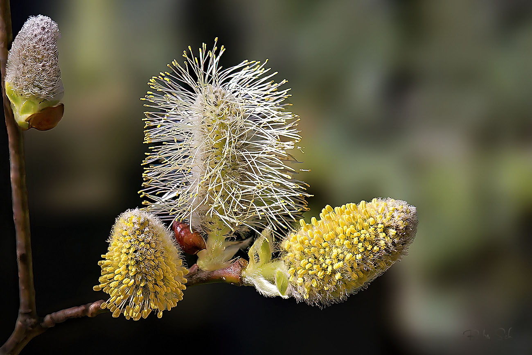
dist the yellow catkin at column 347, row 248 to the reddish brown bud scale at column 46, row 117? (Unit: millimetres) 64
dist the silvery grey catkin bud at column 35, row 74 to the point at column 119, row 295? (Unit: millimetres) 45
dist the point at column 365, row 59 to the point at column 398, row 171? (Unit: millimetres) 30
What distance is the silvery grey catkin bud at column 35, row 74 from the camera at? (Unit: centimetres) 12.1
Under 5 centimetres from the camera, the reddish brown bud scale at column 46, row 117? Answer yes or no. no
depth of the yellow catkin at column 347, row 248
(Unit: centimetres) 12.1
